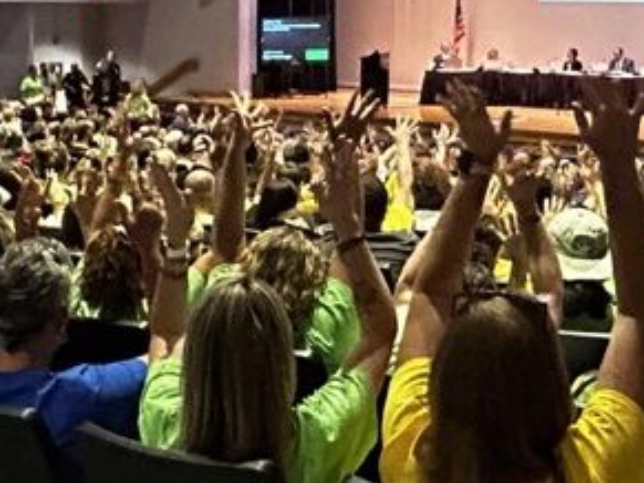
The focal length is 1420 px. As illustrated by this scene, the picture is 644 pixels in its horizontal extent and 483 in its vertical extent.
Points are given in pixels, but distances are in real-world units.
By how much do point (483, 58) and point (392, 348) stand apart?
734 inches

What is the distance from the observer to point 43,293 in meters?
2.85

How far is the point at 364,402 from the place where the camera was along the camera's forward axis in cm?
257

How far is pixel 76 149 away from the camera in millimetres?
8702

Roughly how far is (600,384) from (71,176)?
4646 mm

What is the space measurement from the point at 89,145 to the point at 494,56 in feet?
37.6

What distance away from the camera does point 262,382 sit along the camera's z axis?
233 cm

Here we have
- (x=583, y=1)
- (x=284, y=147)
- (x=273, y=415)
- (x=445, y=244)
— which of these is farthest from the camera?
(x=583, y=1)

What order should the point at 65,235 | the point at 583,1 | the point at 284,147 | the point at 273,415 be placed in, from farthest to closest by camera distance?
1. the point at 583,1
2. the point at 284,147
3. the point at 65,235
4. the point at 273,415

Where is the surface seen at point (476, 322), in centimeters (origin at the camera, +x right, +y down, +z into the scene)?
(22, 11, 202)

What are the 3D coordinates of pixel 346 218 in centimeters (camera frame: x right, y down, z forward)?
(5, -5, 309)

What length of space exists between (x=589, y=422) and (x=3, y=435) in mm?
1075

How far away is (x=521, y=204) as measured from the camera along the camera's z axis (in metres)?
3.47

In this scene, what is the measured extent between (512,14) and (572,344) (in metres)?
17.4

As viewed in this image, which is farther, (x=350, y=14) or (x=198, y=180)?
(x=350, y=14)

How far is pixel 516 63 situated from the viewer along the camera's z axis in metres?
20.7

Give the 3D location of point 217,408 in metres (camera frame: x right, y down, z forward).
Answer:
(-0.17, 0.28, 2.36)

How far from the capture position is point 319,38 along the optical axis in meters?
19.9

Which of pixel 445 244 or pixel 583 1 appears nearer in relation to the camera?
pixel 445 244

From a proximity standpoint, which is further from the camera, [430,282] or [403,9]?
[403,9]

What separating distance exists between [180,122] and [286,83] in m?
9.30

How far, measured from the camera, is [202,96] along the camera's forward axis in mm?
20085

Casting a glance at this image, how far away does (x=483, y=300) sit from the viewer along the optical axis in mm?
2076
